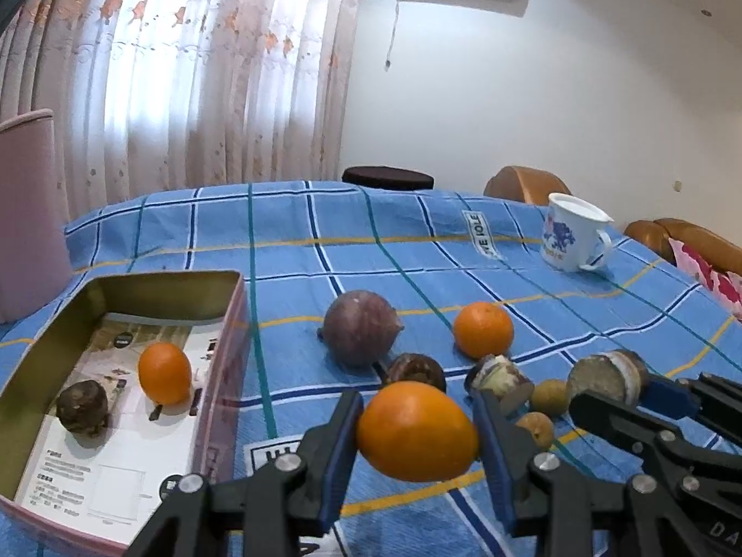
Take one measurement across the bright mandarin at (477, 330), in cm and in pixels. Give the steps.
Physical span ~ 4.7 cm
Endpoints: (453, 336), (513, 323)
Apparent span = sqrt((513 - 453)**2 + (336 - 323)**2) = 61 px
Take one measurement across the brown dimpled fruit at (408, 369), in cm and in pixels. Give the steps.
Physical span ~ 3.4 cm
Endpoints: (387, 367), (444, 374)
Apparent span = sqrt((444 - 387)**2 + (374 - 367)**2) = 57 px
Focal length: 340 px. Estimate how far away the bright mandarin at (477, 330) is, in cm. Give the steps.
Depth = focal length * physical span / apparent span = 340 * 4.7 / 61 = 26.2 cm
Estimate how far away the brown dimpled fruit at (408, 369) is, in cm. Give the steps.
Depth = focal length * physical span / apparent span = 340 * 3.4 / 57 = 20.3 cm
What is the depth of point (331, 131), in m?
2.106
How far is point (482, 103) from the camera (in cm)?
211.8
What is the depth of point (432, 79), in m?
2.065
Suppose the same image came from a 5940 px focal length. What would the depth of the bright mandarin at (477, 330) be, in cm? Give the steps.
Depth = focal length * physical span / apparent span = 5940 * 4.7 / 61 = 457.7 cm
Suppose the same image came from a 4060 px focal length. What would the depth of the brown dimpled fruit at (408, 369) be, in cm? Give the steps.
Depth = focal length * physical span / apparent span = 4060 * 3.4 / 57 = 242.2 cm
